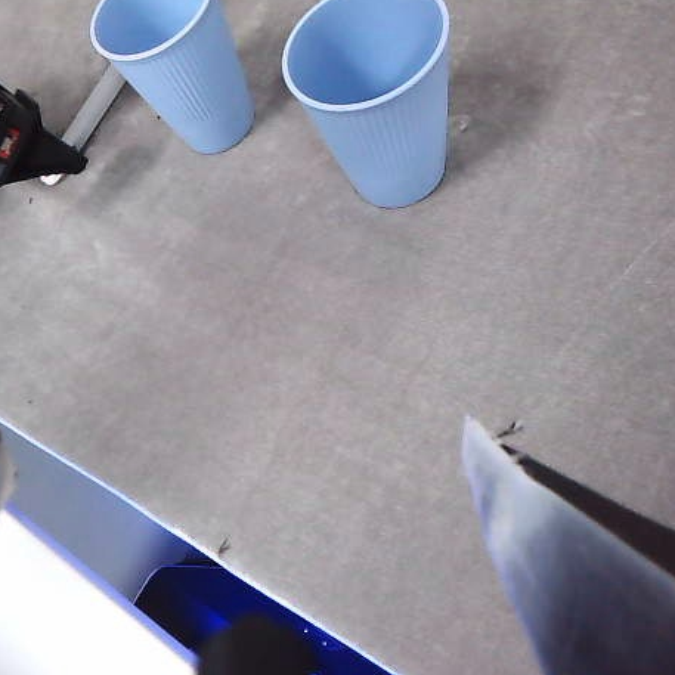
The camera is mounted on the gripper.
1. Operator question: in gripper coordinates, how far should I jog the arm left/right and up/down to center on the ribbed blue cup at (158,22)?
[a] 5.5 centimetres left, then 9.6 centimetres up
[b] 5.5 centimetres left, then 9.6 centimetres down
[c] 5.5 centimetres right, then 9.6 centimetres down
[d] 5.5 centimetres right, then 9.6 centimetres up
[a] 5.5 centimetres left, then 9.6 centimetres up
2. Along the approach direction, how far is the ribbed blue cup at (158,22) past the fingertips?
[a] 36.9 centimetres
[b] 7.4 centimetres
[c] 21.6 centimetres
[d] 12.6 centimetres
[a] 36.9 centimetres
